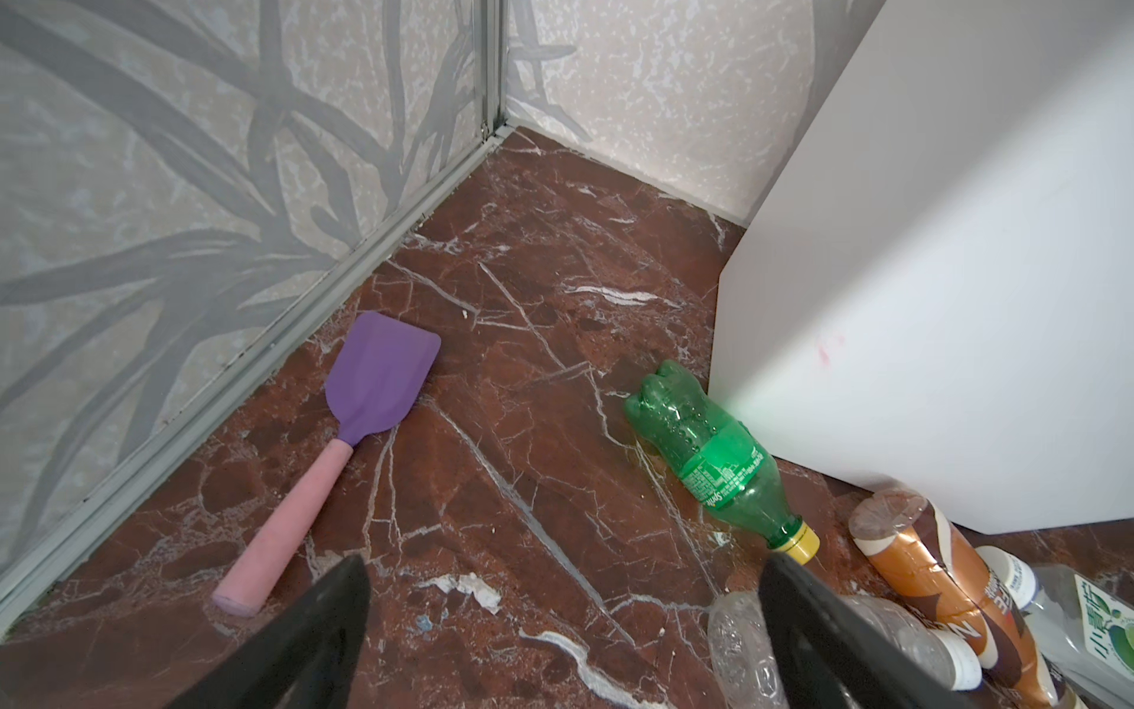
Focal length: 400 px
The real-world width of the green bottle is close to 5.8 centimeters.
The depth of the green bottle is 27.8 centimeters.
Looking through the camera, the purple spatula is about 32.0 centimeters away.
